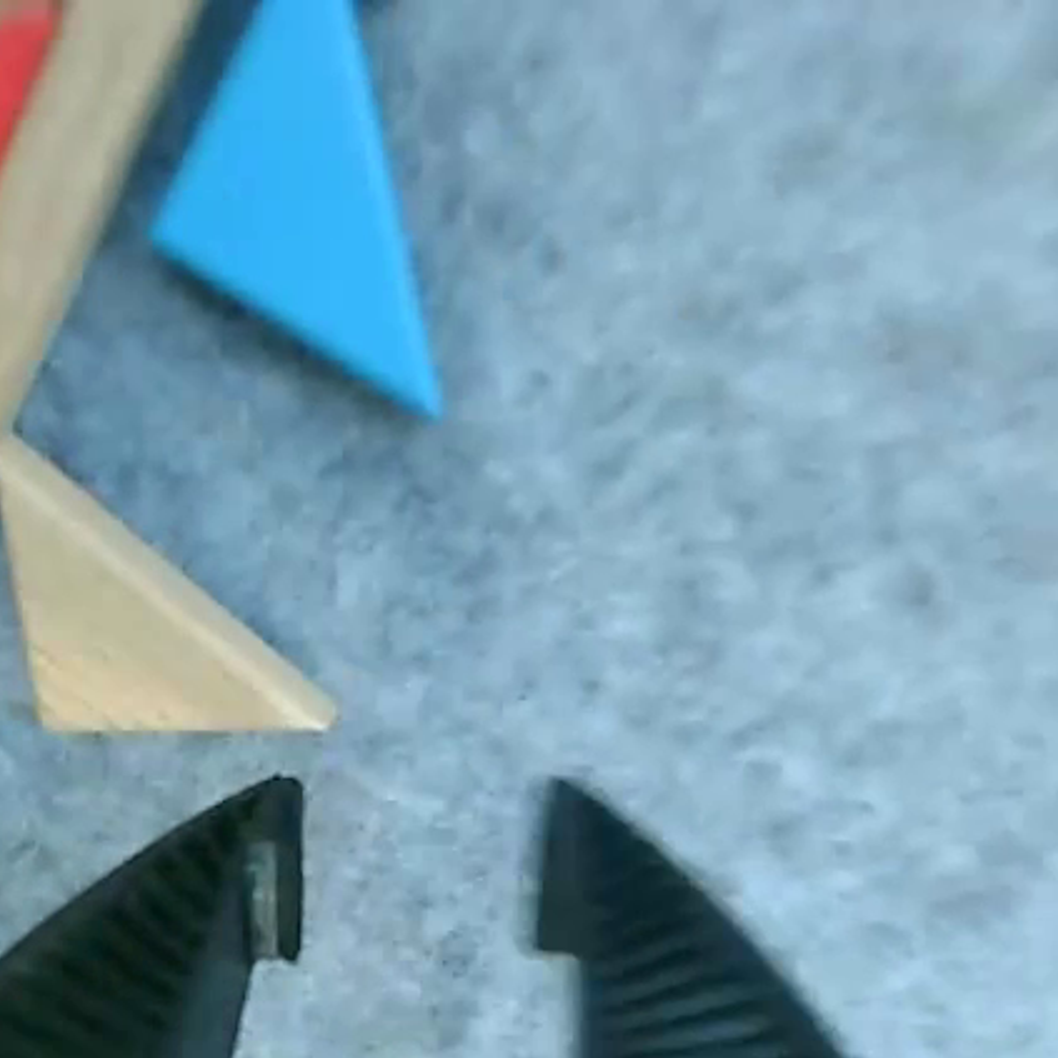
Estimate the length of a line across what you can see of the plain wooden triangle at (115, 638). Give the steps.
Physical span ~ 2.4 cm
Endpoints: (44, 724), (176, 567)
Span in the image = sqrt((176 - 44)**2 + (724 - 567)**2) = 205 px
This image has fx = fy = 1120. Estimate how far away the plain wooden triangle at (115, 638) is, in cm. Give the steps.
Depth = focal length * physical span / span in the image = 1120 * 2.4 / 205 = 13.1 cm
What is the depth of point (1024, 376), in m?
0.123
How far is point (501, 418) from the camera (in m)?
0.126
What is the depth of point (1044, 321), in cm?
12.1
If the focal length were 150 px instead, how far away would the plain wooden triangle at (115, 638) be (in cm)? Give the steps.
Depth = focal length * physical span / span in the image = 150 * 2.4 / 205 = 1.8 cm
